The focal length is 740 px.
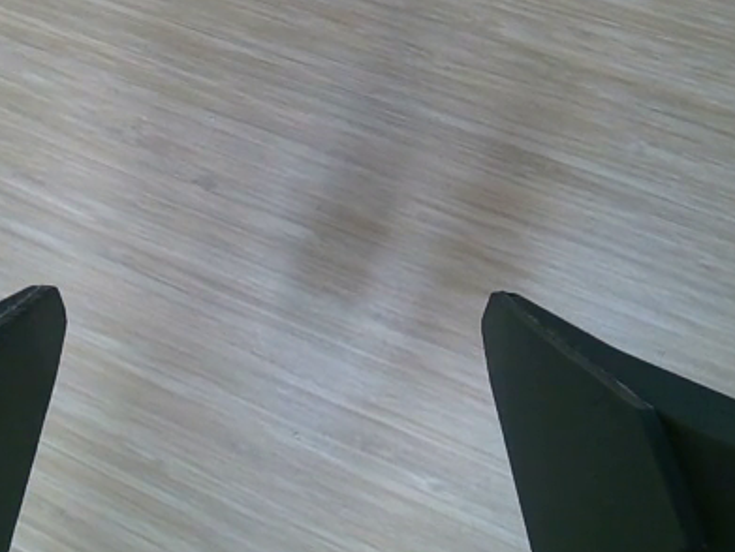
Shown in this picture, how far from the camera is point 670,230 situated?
0.824ft

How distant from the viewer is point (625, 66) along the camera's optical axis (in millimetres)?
245

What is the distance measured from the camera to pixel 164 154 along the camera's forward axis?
27.1 centimetres

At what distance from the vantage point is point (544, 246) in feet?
0.845

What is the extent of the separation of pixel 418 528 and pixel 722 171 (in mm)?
161

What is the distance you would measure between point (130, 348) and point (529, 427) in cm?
19.6

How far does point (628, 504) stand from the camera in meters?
0.095

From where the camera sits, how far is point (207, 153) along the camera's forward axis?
10.57 inches

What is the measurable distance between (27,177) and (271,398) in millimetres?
132

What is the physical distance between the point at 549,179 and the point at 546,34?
48mm

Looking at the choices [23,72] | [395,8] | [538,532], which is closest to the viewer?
[538,532]

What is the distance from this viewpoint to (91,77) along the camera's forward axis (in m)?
0.270

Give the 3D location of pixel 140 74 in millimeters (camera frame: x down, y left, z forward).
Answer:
(-77, 86, 267)

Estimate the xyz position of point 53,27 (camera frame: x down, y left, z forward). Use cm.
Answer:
(-9.7, 12.3, 26.9)

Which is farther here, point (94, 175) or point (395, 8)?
point (94, 175)

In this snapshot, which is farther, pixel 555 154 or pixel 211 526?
pixel 211 526

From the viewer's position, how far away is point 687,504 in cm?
8.2

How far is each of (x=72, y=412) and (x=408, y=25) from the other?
20.0 centimetres

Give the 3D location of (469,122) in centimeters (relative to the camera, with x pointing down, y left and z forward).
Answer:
(-5.3, -3.4, 25.4)

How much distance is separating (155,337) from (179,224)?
0.046 m

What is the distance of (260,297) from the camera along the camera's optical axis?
0.900ft

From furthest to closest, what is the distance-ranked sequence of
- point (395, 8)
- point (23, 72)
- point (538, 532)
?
1. point (23, 72)
2. point (395, 8)
3. point (538, 532)

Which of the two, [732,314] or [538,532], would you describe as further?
[732,314]
